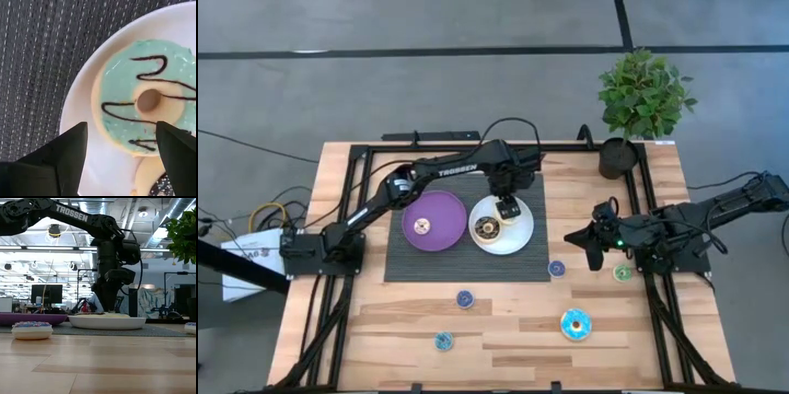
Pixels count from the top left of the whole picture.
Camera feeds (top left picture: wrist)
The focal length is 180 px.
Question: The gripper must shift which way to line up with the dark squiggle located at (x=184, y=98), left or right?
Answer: right

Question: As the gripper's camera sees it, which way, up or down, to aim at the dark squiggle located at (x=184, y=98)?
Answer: up

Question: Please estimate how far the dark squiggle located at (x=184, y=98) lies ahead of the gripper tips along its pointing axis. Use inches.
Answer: 0.4 inches

